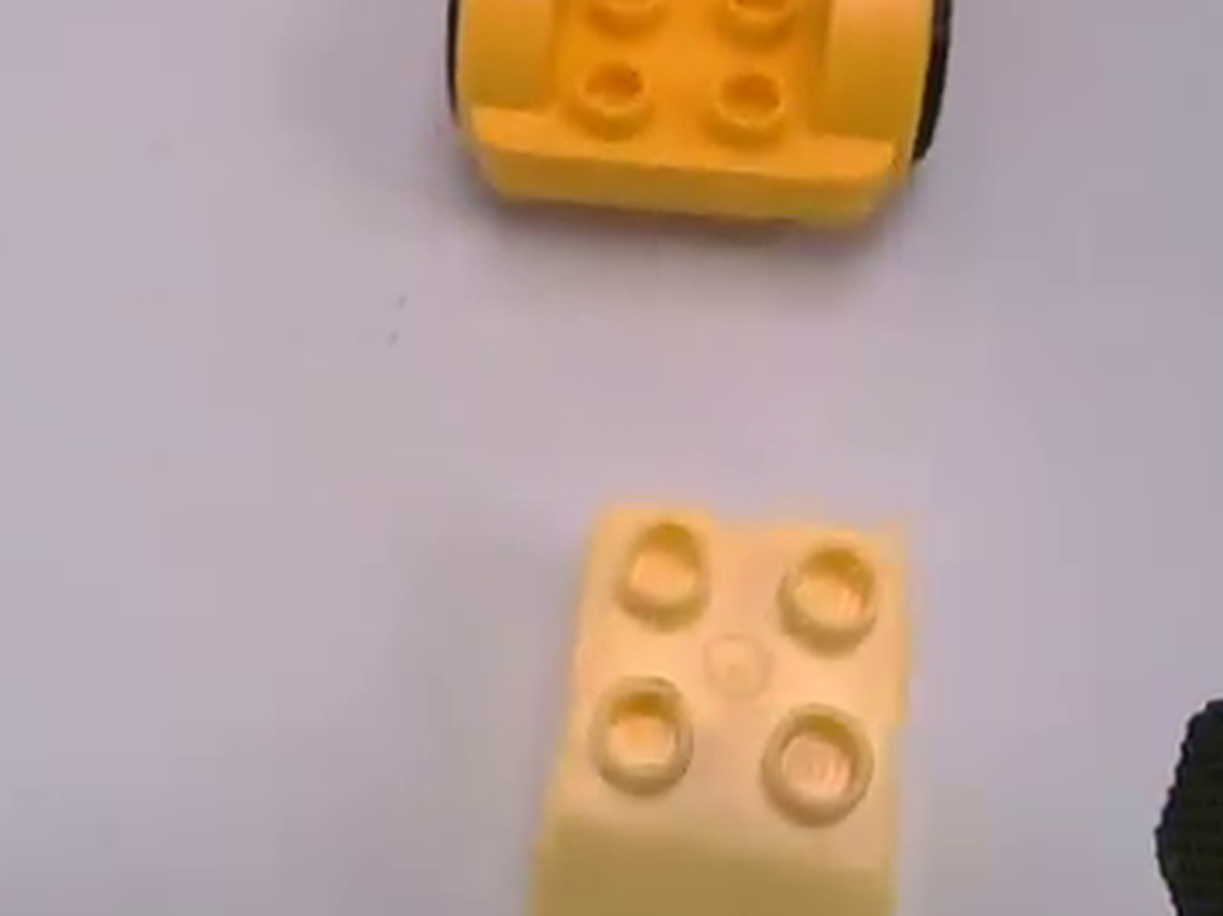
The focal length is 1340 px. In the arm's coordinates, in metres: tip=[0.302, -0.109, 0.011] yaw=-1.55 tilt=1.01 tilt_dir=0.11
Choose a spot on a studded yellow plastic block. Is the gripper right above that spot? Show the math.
Studded yellow plastic block: at (719, 818)
Going straight down, the gripper lands at: (579, 855)
Error right in the image ≈ 0.012 m
Error up in the image ≈ 0.003 m
Image right, in the arm's axes = (cos(yaw), sin(yaw)) = (cos(-1.55), sin(-1.55)) = (0.021, -1.000)
Image up, in the arm's axes = (-sin(yaw), cos(yaw)) = (1.000, 0.021)
Move = error right × image right + error up × image up = 0.012 × (0.021, -1.000) + 0.003 × (1.000, 0.021) = (0.003, -0.012) m
Goal = tip + move = (0.302, -0.109) + (0.003, -0.012) = (0.305, -0.121) m
Distance to move = √(0.003² + (-0.012)²) = 0.012 m
Lined up (within 0.02 m)? 0.012 < 0.02, so yes
